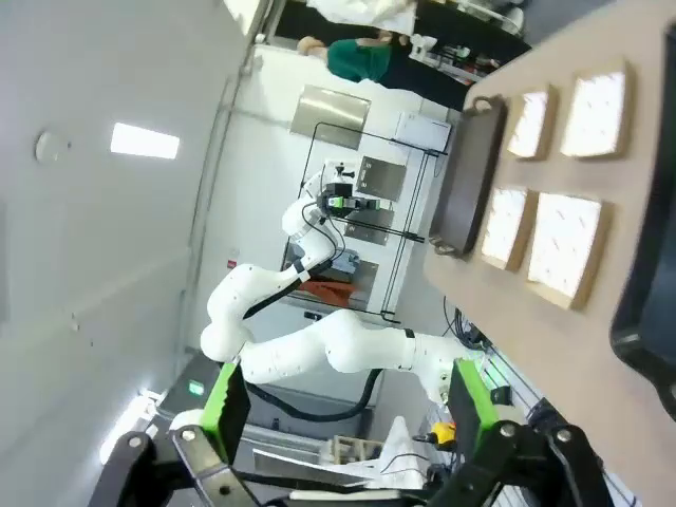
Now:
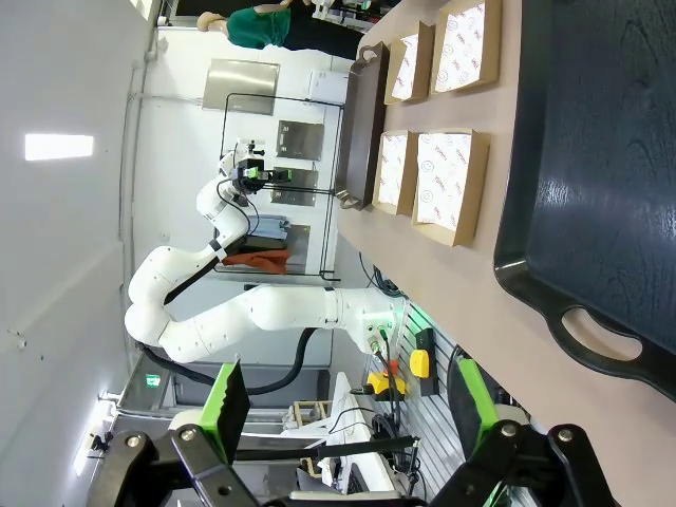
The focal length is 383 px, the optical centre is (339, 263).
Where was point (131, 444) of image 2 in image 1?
on the gripper
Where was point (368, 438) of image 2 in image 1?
[419, 486]
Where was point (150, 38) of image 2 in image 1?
[247, 54]
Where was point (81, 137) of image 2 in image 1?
[168, 138]
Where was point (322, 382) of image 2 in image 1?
[365, 421]
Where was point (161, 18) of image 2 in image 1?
[259, 35]
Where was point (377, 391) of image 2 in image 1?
[441, 441]
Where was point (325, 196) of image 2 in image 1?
[398, 238]
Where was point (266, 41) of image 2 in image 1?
[363, 75]
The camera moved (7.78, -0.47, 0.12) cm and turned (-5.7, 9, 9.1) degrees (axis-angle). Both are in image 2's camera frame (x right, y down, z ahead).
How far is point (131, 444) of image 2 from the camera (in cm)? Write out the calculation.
Same point in image 1: it moves with the camera, so can't triangulate
Depth ≈ 8.6 cm
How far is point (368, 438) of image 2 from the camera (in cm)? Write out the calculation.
Same point in image 1: (419, 486)
Lens distortion: too large to triangulate
Depth ≈ 100.0 cm
